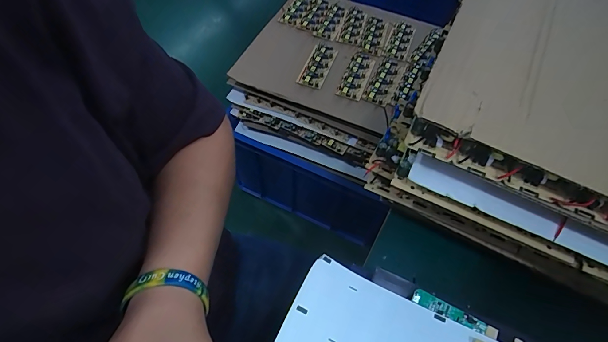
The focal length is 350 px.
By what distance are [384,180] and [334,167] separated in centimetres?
58.2

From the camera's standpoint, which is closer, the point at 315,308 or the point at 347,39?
the point at 315,308

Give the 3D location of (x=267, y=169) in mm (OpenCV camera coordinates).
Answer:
(-102, -4, 979)

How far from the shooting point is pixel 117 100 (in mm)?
230

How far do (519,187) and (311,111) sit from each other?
2.007 feet

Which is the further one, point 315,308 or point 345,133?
point 345,133

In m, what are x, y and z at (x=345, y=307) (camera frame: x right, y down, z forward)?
(0.029, 0.093, 0.238)

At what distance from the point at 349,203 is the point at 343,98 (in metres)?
0.267

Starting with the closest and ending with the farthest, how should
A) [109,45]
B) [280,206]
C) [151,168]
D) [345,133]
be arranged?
[109,45] → [151,168] → [345,133] → [280,206]

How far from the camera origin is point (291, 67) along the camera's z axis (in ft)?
3.121

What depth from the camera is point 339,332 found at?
231 mm

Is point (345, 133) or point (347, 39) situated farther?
point (347, 39)

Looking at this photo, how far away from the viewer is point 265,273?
0.467 m

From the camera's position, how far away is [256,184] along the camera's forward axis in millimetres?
1099

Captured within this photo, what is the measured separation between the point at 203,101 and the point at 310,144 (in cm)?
52.3

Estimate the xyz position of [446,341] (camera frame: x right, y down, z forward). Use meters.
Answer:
(0.095, 0.113, 0.231)

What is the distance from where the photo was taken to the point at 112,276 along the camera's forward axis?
232mm

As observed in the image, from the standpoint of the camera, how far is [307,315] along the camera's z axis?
0.756 feet

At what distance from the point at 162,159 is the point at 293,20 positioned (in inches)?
29.74

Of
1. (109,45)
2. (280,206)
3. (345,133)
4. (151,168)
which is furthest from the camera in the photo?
(280,206)

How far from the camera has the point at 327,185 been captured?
2.888ft

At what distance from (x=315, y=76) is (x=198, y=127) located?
21.25 inches

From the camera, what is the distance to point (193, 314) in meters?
0.205
